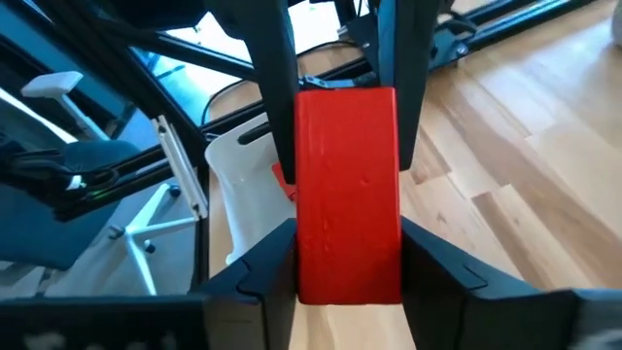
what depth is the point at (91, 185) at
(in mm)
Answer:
540
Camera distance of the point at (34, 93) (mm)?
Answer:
1138
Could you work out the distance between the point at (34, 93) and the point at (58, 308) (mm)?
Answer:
1522
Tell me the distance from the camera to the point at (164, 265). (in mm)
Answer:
1453
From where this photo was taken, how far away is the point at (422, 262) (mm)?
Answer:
78
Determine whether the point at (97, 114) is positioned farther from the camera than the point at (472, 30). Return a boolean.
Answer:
True
